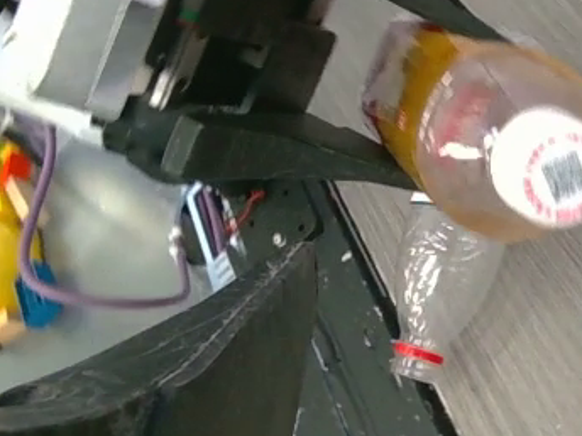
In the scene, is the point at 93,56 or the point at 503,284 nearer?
the point at 93,56

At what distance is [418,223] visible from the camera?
447 mm

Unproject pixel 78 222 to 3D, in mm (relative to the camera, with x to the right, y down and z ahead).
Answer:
(-211, 3, 823)

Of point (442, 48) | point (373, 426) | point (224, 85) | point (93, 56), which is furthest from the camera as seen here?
point (373, 426)

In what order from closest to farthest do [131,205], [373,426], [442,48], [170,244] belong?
1. [442,48]
2. [373,426]
3. [170,244]
4. [131,205]

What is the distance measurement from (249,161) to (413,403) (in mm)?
260

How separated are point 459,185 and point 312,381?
349 millimetres

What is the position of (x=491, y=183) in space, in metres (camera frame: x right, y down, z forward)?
(0.055, -0.009, 0.196)

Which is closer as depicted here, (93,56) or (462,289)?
(93,56)

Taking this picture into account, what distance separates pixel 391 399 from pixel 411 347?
0.211 feet

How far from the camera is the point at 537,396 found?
415mm

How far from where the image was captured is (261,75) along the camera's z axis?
297 millimetres

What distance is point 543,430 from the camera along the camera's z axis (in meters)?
0.41

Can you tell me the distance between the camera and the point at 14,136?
0.92m

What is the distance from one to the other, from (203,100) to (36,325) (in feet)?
1.82

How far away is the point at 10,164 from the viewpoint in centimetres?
90.4

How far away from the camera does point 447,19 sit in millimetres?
270

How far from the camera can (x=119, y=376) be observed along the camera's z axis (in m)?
0.09

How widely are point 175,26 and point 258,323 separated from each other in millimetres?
172

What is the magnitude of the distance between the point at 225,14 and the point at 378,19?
0.38 m

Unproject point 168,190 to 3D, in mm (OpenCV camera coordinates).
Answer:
(-111, -28, 737)

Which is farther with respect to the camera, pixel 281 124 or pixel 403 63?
pixel 281 124

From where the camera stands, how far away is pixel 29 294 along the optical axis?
2.604 ft
